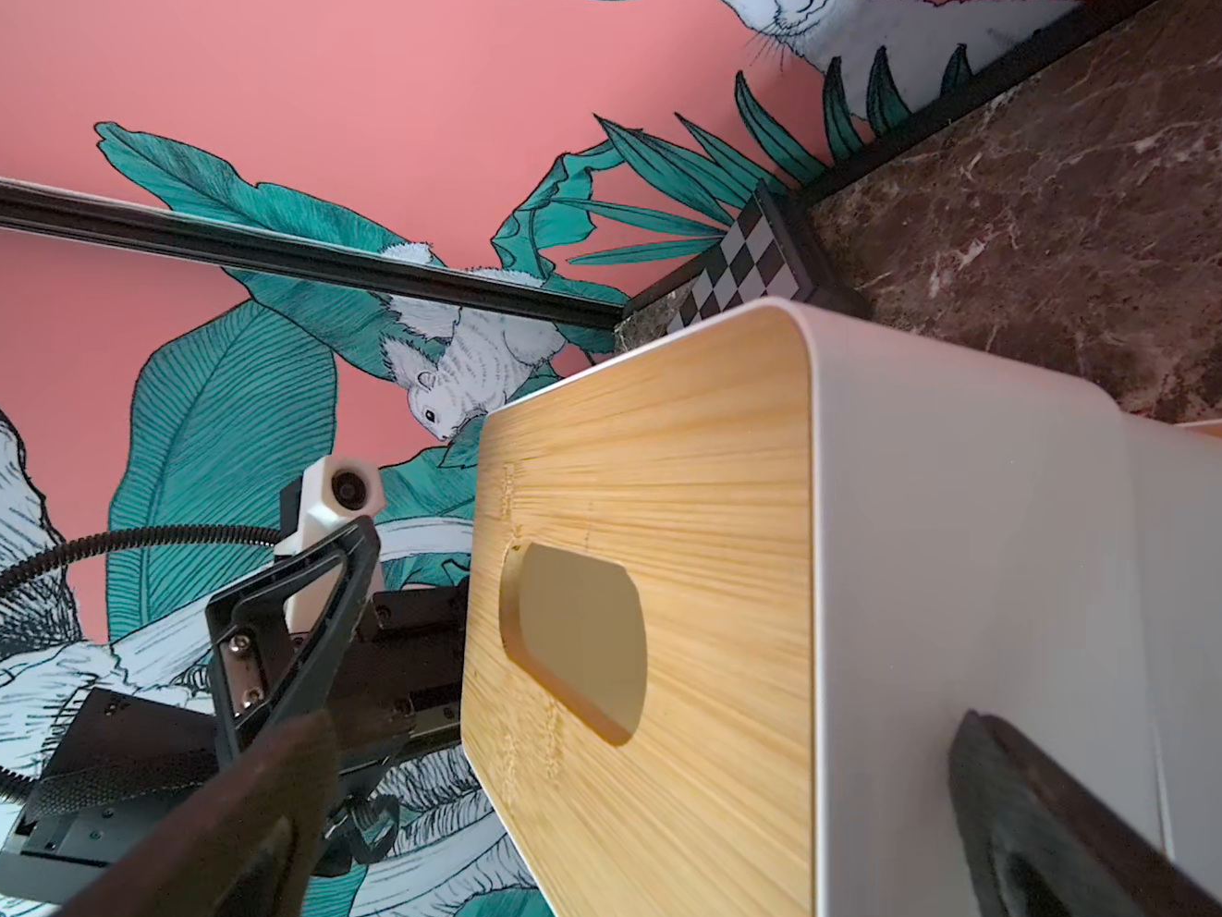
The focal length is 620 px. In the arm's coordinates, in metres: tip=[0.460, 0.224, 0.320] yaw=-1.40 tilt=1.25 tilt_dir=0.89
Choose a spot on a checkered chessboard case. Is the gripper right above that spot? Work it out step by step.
Checkered chessboard case: at (768, 257)
Spot straight below the gripper: (712, 739)
Error right in the picture: about -0.247 m (as if seen from straight overhead; perspective puts the point's pixel right of the landing spot)
Error up in the picture: about 0.275 m
Picture right, in the arm's axes = (cos(yaw), sin(yaw)) = (cos(-1.40), sin(-1.40)) = (0.170, -0.985)
Picture up, in the arm's axes = (-sin(yaw), cos(yaw)) = (0.985, 0.170)
Move = error right * picture right + error up * picture up = -0.247 * (0.170, -0.985) + 0.275 * (0.985, 0.170) = (0.229, 0.290) m
Target = tip + move = (0.460, 0.224) + (0.229, 0.290) = (0.689, 0.514) m
Length of the move = sqrt(0.229^2 + 0.290^2) = 0.370 m
Lined up (within 0.02 m)? 0.370 >= 0.02, so no
